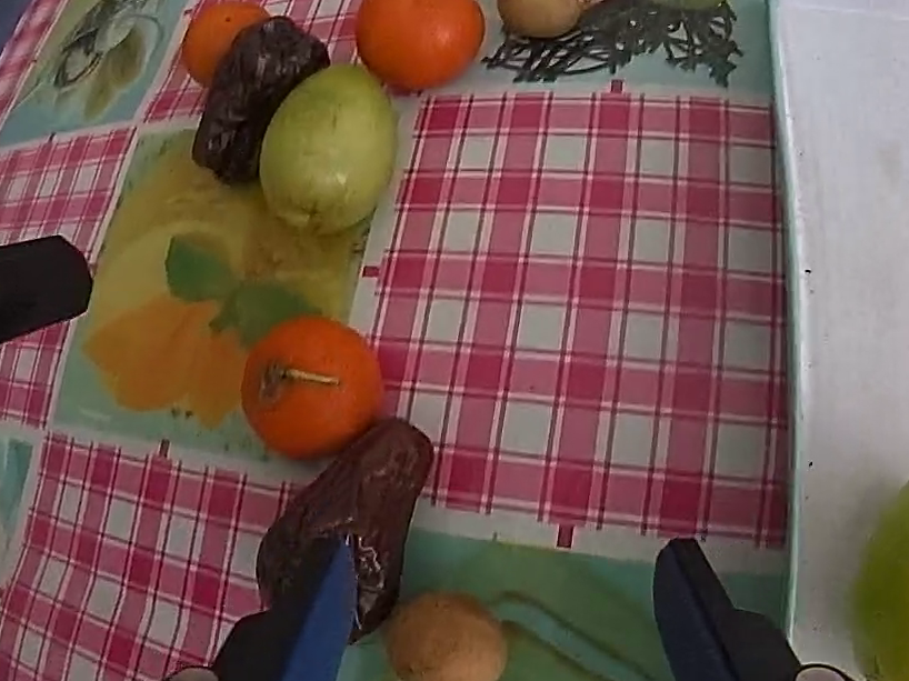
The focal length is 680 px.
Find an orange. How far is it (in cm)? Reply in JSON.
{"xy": [309, 384], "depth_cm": 15.2}
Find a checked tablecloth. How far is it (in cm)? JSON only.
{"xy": [592, 284], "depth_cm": 17.4}
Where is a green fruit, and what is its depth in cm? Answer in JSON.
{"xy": [327, 146], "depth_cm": 16.6}
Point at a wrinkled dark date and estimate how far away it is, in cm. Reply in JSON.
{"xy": [352, 510], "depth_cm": 14.6}
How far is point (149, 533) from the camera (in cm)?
18.4
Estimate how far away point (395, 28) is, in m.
0.178
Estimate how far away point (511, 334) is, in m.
0.176
